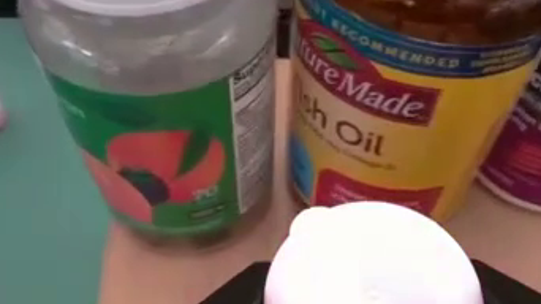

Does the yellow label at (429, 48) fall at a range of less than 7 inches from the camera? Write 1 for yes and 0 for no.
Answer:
1
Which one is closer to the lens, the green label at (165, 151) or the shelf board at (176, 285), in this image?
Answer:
the green label
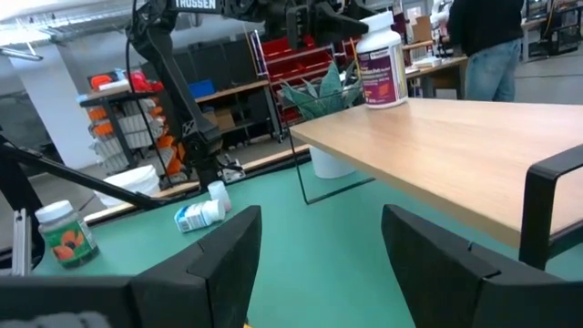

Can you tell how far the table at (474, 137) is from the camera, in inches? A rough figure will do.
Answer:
~10 inches
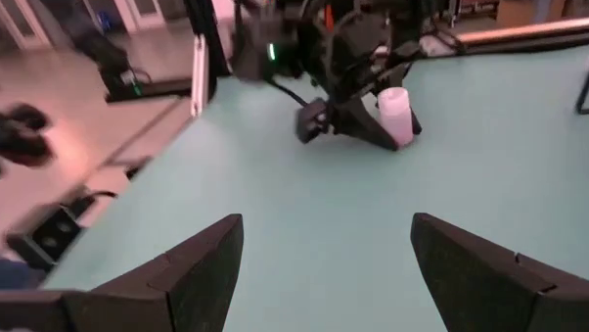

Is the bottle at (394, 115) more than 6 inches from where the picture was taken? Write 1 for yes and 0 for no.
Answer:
1
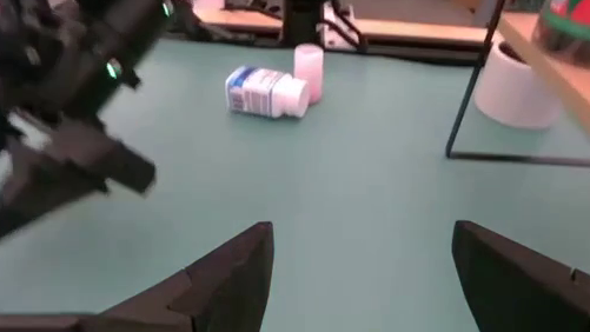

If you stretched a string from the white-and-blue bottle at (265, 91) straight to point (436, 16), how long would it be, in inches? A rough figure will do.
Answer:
~122 inches
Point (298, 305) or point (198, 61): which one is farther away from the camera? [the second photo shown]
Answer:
point (198, 61)
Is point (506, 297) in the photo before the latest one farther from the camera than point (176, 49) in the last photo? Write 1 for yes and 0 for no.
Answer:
0
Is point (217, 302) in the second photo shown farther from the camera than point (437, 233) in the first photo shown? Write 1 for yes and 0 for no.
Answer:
0
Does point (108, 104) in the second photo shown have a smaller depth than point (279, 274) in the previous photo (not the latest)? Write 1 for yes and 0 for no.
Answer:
0
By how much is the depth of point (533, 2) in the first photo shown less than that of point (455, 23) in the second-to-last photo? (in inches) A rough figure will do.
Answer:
130 inches
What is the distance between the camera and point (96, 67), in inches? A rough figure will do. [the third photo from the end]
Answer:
~170 inches
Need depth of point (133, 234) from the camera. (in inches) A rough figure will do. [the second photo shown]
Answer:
~23 inches
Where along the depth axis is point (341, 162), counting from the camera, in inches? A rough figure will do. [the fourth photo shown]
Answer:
~14 inches
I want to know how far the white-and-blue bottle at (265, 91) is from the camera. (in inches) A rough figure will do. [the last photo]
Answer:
~16 inches
